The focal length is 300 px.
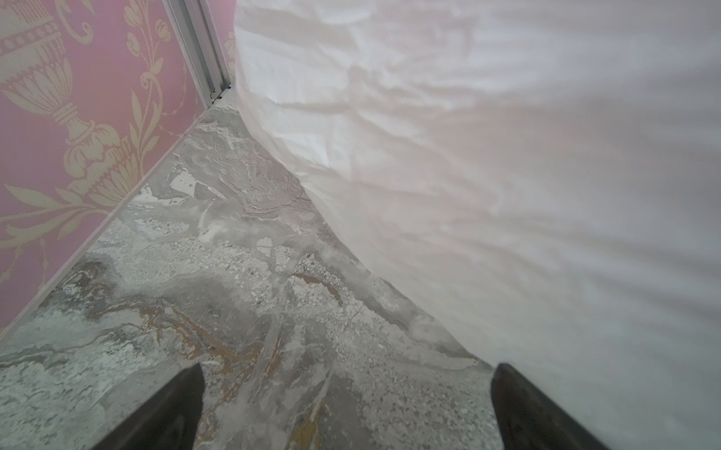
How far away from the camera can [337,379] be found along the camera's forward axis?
0.159 m

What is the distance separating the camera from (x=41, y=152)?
0.237m

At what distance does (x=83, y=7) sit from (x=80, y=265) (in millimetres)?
230

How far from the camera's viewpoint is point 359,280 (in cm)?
19.7

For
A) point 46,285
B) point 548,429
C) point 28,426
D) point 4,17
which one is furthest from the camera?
point 46,285

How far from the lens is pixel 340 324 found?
0.586 ft

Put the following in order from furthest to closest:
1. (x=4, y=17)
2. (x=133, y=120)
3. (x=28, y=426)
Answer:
(x=133, y=120) → (x=4, y=17) → (x=28, y=426)

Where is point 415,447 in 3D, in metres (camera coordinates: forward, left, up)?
(0.142, -0.025, -0.095)

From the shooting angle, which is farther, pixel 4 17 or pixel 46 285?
pixel 46 285

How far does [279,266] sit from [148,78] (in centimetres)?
30.3

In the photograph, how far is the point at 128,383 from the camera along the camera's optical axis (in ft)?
0.518

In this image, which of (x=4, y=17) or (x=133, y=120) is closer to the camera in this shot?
(x=4, y=17)

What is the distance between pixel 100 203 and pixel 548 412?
0.388 meters

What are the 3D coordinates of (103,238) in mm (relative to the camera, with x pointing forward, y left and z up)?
(221, 199, -10)

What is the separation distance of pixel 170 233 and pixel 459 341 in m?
0.216

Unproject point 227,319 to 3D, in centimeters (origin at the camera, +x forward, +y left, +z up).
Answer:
(18.0, 8.2, -5.4)

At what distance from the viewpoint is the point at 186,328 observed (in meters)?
0.177

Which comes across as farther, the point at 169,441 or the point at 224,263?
the point at 224,263

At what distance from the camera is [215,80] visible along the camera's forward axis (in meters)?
0.423

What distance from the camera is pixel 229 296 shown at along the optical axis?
0.624ft

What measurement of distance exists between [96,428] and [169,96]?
0.357m

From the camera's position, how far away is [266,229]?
22.6cm

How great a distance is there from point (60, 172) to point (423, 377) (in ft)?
1.111
